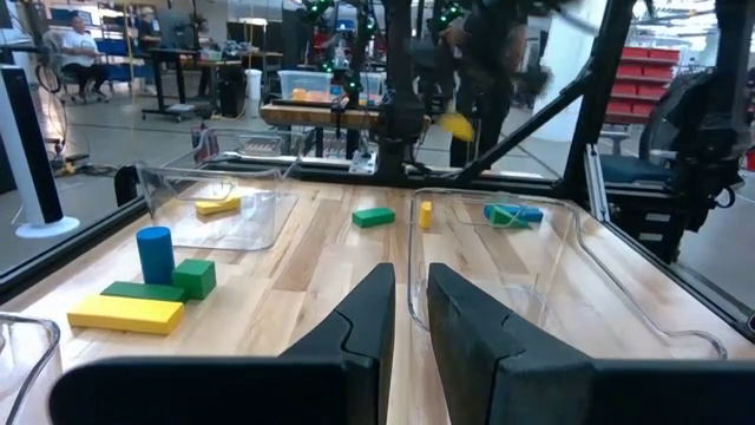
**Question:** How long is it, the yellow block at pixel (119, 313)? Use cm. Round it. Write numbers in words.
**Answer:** Nine centimetres

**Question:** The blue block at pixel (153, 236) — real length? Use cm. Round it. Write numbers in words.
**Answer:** Six centimetres

